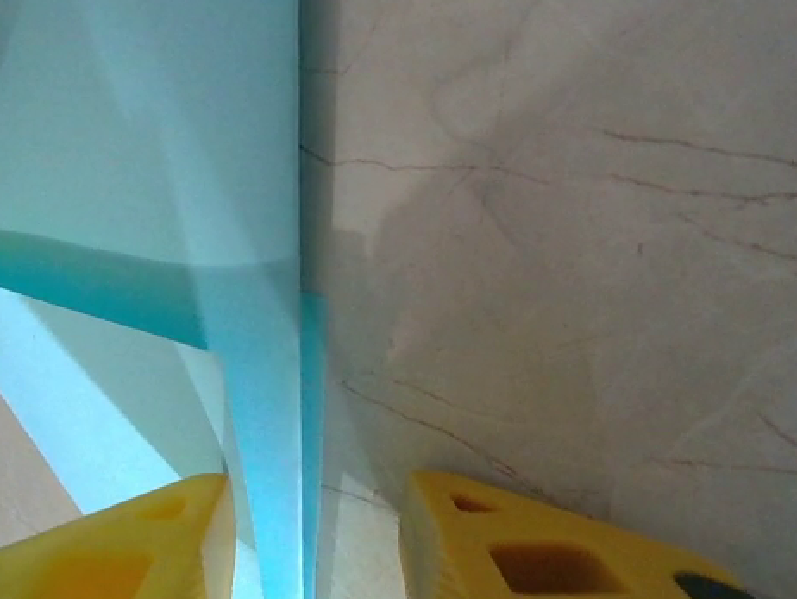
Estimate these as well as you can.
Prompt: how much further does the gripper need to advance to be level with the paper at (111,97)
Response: 1.8 inches

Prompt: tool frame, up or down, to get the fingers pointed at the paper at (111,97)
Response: Up

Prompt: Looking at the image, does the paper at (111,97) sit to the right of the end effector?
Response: No

